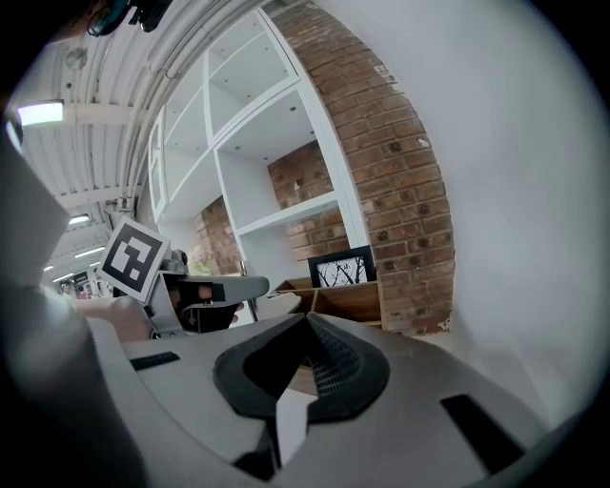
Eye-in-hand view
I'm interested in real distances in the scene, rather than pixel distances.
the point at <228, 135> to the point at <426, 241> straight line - 69.9 centimetres.
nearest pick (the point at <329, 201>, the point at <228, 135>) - The point at <329, 201>.
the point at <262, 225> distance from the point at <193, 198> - 54.2 centimetres.
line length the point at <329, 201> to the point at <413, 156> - 42.6 centimetres.
